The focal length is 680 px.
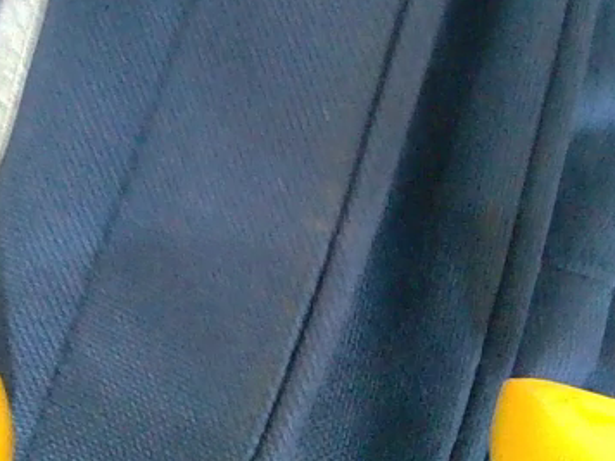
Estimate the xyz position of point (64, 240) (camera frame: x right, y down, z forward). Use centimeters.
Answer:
(-3.5, 0.2, 9.6)

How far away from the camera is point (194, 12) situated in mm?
102

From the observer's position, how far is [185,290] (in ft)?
0.33

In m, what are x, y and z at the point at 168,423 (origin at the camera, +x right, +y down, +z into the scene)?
(-0.020, 0.028, 0.097)

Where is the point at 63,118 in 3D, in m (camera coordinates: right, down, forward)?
(-0.036, -0.016, 0.096)

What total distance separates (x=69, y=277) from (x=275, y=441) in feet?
0.12

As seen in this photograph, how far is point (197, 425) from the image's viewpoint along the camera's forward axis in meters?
0.10

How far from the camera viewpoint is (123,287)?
0.320 feet

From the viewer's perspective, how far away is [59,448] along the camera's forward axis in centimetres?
9.5

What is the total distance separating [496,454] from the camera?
0.323 feet

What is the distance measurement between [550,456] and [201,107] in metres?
0.07

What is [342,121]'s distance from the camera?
4.00 inches

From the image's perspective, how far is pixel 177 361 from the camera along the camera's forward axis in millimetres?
98

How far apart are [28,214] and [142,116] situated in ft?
0.07

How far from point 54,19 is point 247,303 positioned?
0.05 metres

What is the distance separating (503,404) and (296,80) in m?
0.06

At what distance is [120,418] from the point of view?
0.10 meters

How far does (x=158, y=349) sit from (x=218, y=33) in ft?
0.16
